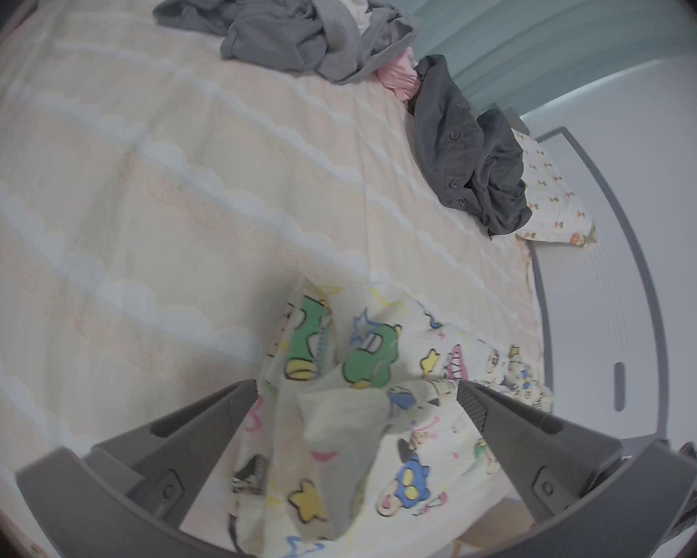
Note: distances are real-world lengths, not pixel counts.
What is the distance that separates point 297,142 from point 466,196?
0.26 metres

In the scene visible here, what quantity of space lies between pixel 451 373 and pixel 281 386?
15.4 cm

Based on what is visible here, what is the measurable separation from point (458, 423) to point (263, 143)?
29.4 centimetres

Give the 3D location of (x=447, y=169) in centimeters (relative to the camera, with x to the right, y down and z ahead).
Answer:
(13.2, -14.8, 25.1)

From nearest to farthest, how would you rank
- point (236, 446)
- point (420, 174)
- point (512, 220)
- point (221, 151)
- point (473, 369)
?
point (236, 446) < point (221, 151) < point (473, 369) < point (420, 174) < point (512, 220)

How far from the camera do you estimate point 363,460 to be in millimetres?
77

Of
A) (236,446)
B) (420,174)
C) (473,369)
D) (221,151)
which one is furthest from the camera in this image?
(420,174)

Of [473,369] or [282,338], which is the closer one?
[282,338]

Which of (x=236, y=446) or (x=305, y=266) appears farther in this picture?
(x=305, y=266)

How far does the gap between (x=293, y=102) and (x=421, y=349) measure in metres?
0.24

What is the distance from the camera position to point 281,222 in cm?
13.2

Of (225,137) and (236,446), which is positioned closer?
(236,446)

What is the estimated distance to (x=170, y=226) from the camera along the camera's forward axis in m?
0.09

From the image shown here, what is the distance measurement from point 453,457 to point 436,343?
0.12 meters

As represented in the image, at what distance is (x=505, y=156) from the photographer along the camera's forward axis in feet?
0.92

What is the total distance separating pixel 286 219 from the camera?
0.443 feet

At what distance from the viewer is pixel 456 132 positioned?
0.23 metres

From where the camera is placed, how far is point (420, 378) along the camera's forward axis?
13.7cm

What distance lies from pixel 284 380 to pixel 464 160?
309 millimetres

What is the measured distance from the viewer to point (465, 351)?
197mm

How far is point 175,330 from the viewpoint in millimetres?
85

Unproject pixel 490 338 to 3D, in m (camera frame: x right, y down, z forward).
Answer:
(0.211, 0.089, 0.274)

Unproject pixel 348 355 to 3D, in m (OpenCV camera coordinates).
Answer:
(0.000, 0.040, 0.107)
